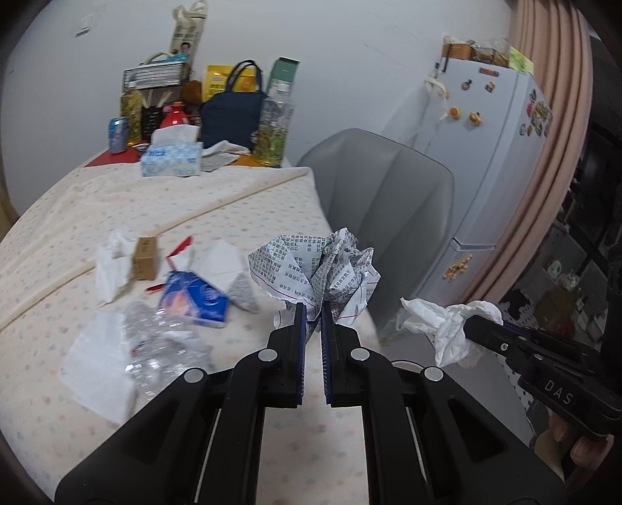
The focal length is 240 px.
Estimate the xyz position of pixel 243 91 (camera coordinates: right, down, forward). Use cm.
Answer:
(-23.3, -54.3, 66.9)

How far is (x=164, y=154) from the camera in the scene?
1.345ft

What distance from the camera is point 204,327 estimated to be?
214 millimetres

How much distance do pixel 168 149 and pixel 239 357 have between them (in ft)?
1.48

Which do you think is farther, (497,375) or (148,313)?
(497,375)

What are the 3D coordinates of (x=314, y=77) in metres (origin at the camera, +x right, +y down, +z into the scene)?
(0.016, -0.746, 0.847)

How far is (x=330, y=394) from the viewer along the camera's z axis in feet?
0.21

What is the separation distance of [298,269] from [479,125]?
3.590ft

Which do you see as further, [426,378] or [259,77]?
[259,77]

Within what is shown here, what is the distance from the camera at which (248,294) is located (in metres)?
0.24

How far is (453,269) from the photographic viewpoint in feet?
3.34

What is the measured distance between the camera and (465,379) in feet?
3.24

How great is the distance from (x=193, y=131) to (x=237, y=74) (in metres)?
0.37

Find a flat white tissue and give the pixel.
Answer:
(97, 365)

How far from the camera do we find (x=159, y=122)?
2.156 ft

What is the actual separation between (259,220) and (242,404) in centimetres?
35.9

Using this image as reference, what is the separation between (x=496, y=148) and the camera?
687mm

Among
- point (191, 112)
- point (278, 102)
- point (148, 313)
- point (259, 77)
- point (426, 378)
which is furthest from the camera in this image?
point (191, 112)

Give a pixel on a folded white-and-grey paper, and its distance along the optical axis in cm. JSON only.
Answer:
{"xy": [233, 276], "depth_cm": 23.5}

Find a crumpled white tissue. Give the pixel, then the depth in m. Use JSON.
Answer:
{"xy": [111, 264], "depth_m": 0.204}
